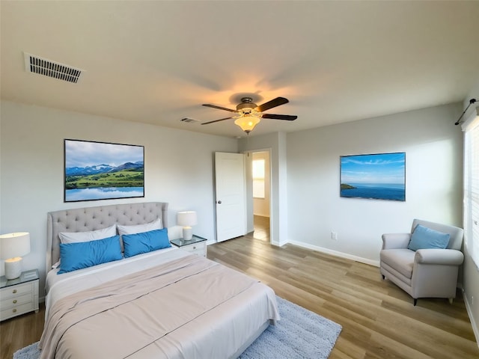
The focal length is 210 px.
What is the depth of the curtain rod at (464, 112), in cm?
260.4
